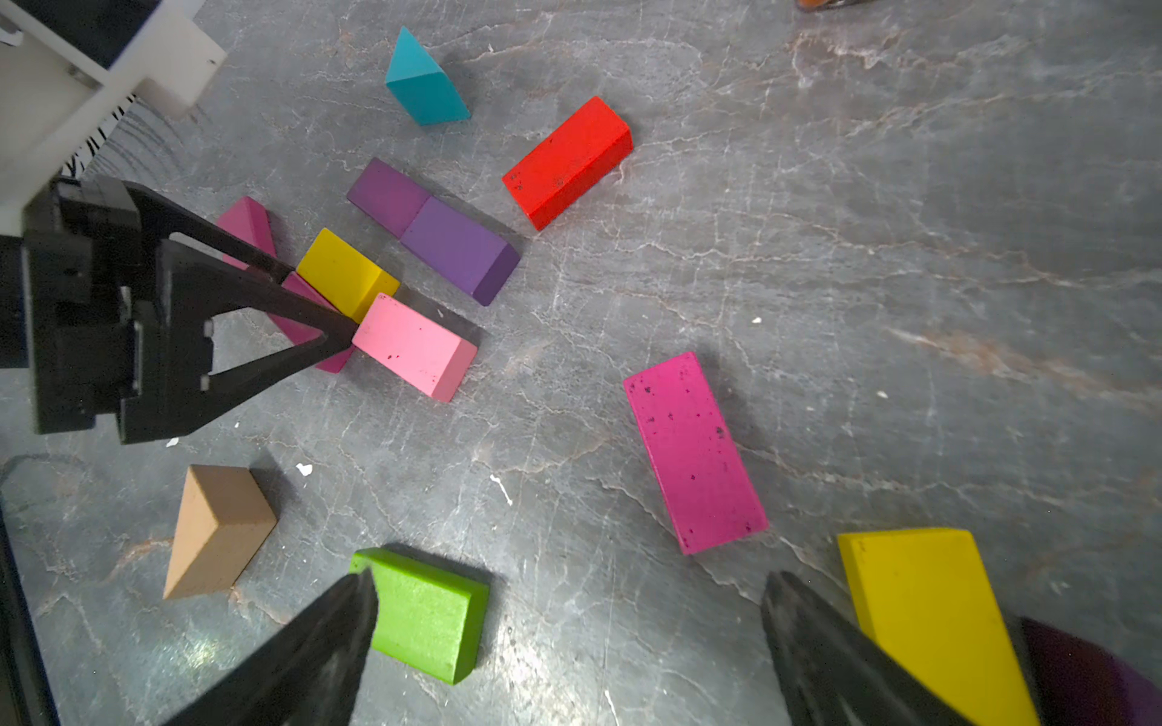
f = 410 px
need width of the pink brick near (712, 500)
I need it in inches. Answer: 1.1
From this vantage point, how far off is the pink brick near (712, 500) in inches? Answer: 5.3
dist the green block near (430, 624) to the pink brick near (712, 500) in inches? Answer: 4.5
